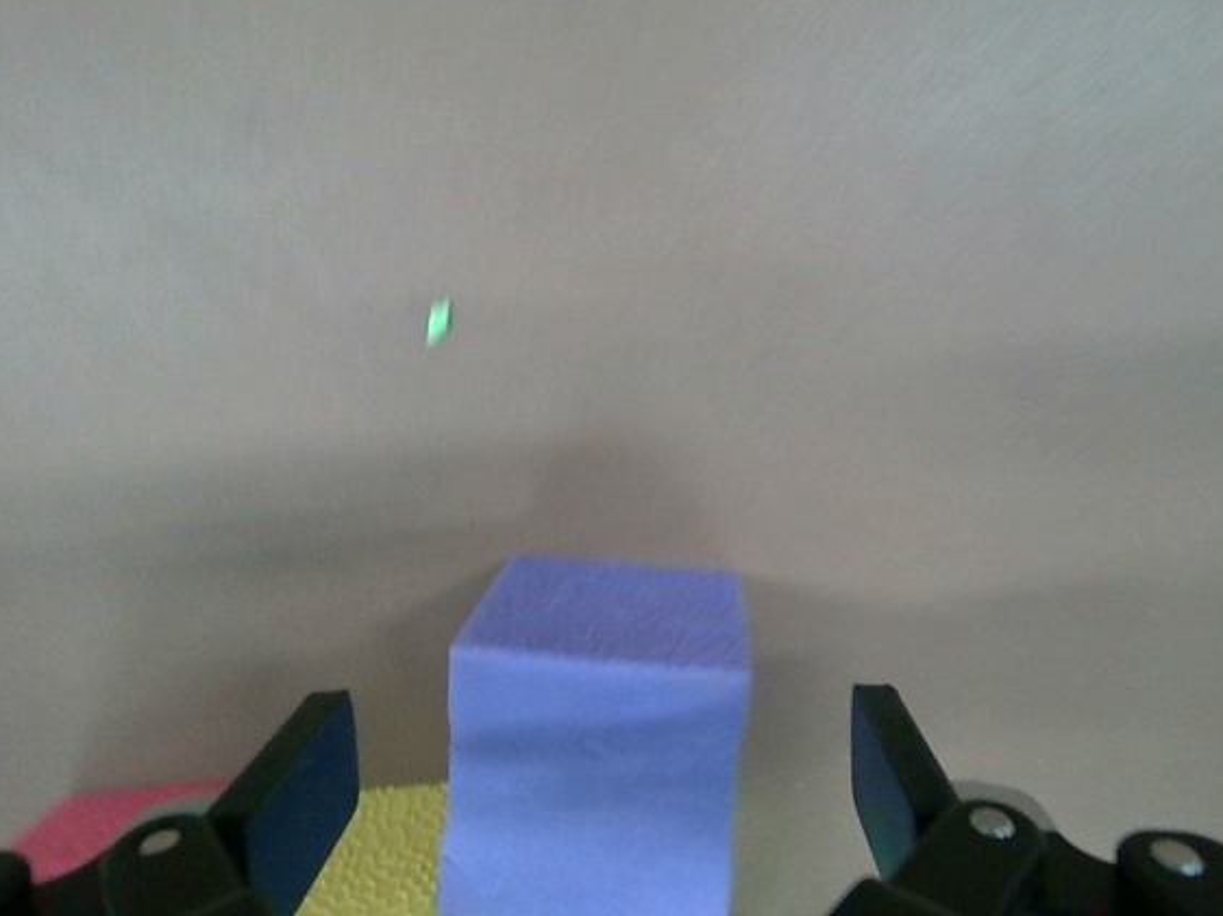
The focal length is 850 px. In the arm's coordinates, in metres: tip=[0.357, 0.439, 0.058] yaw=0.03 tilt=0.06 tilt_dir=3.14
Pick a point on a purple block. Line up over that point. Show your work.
Purple block: at (595, 708)
Spot straight below the gripper: (605, 703)
Offset right in the image: about -0.002 m
Offset up in the image: about -0.001 m
Image right, in the arm's axes = (cos(yaw), sin(yaw)) = (cos(0.03), sin(0.03)) = (1.000, 0.030)
Image up, in the arm's axes = (-sin(yaw), cos(yaw)) = (-0.030, 1.000)
Move = offset right * image right + offset up * image up = -0.002 * (1.000, 0.030) + (-0.001) * (-0.030, 1.000) = (-0.002, -0.001) m
Goal = tip + move = (0.357, 0.439) + (-0.002, -0.001) = (0.355, 0.438) m
Distance to move = sqrt((-0.002)^2 + (-0.001)^2) = 0.002 m
Lined up before the move (within 0.02 m)? 0.002 < 0.02, so yes
